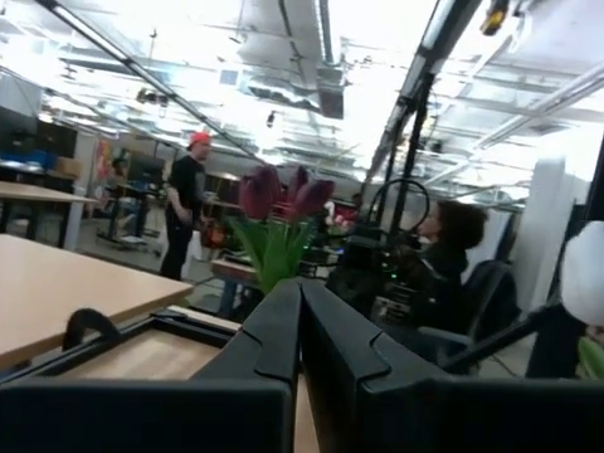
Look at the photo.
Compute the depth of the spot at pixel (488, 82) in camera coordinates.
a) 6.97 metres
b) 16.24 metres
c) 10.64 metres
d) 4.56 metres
d)

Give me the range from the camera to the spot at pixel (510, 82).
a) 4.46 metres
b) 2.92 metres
a)

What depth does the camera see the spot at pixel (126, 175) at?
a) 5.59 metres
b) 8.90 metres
a)

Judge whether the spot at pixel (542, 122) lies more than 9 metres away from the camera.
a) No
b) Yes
a)

